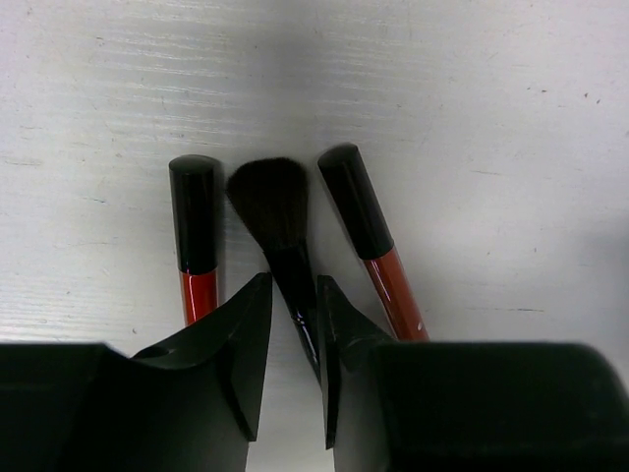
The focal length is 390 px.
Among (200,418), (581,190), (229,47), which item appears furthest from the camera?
(581,190)

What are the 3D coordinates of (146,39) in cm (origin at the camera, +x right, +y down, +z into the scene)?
(-4.3, -5.3, 10.2)

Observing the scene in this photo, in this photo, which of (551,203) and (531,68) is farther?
(551,203)

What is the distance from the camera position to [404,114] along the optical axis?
11.8 centimetres

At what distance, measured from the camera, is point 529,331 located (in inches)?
7.03

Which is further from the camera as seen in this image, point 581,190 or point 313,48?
point 581,190

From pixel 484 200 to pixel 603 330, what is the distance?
107mm

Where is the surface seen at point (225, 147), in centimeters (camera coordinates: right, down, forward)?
(-2.5, -2.9, 12.0)

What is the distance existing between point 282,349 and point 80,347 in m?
0.143

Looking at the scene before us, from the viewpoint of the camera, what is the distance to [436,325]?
0.172m

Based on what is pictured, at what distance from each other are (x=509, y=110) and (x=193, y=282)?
0.387 feet

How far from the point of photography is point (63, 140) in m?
0.116

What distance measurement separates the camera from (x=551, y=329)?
179mm

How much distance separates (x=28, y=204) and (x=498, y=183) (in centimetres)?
15.9

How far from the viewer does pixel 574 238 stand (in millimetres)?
149

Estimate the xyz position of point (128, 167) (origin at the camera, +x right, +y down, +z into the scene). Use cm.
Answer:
(-5.7, -2.3, 12.2)

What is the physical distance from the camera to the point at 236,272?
0.484 ft

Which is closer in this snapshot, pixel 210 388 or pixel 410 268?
pixel 210 388

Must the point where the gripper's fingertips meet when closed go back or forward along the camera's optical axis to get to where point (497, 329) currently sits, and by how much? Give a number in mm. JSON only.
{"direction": "forward", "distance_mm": 27}

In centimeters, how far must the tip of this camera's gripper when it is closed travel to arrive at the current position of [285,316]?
2.1

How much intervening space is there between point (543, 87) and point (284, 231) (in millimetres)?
92

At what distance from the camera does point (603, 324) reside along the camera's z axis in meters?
0.179

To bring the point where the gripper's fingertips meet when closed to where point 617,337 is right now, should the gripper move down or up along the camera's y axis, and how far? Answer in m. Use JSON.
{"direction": "down", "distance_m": 0.031}

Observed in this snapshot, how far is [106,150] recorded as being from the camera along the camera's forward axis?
0.388 feet

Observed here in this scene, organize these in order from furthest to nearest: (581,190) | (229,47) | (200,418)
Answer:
1. (581,190)
2. (229,47)
3. (200,418)

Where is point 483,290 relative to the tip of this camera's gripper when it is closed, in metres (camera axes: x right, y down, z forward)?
(0.079, 0.005, 0.012)

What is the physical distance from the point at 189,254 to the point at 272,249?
1.11 inches
